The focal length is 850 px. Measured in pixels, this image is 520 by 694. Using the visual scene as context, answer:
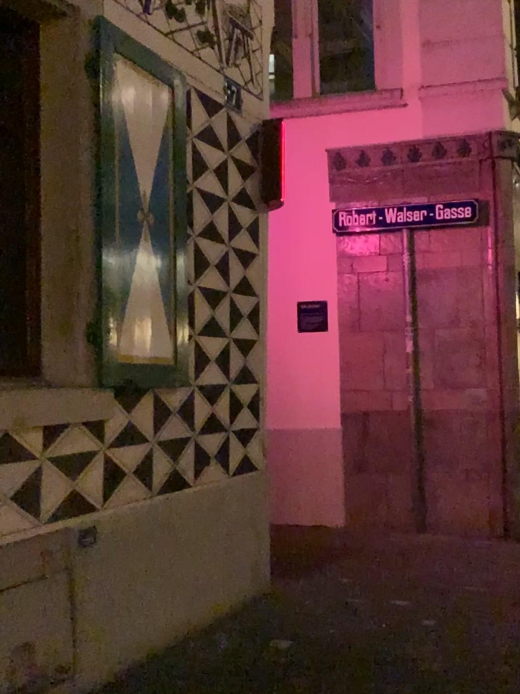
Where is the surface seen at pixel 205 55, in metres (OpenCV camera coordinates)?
(-0.30, -1.59, 4.65)

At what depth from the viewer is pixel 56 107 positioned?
12.2 feet

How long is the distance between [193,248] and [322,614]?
6.83 feet

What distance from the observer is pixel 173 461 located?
4.30m

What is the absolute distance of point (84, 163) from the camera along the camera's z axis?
3.70 meters

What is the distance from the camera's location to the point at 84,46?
373 cm

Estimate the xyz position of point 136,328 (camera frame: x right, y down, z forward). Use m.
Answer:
(-0.56, -0.08, 3.94)

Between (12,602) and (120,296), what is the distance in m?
1.37

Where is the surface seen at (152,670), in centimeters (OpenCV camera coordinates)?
(-47, 142, 378)

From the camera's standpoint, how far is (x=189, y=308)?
440 cm

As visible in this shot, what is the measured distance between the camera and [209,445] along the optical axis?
4.65 meters

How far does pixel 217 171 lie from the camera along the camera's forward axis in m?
4.71

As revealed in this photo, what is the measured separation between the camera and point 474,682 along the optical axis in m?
3.55

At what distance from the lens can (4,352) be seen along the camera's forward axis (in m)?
3.87
